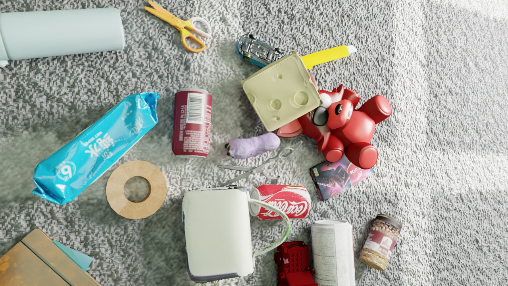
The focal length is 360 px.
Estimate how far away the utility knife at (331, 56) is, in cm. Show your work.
Opposite edges: (303, 63), (356, 47)
True size across the view ≈ 11.7 cm
Size in the image = √((356 - 303)² + (63 - 47)²) = 55 px
Depth = focal length · true size / size in the image = 360 · 11.7 / 55 = 76.6 cm
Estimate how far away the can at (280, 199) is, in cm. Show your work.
Opposite edges: (248, 204), (311, 204)
True size across the view ≈ 11.6 cm
Size in the image = 311 - 248 = 63 px
Depth = focal length · true size / size in the image = 360 · 11.6 / 63 = 66.3 cm
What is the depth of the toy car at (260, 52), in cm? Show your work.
Opposite edges: (240, 36), (281, 57)
True size across the view ≈ 8.8 cm
Size in the image = √((281 - 240)² + (57 - 36)²) = 46 px
Depth = focal length · true size / size in the image = 360 · 8.8 / 46 = 68.9 cm
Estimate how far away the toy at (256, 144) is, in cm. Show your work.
Opposite edges: (227, 150), (280, 141)
True size across the view ≈ 9.8 cm
Size in the image = √((280 - 227)² + (150 - 141)²) = 54 px
Depth = focal length · true size / size in the image = 360 · 9.8 / 54 = 65.3 cm
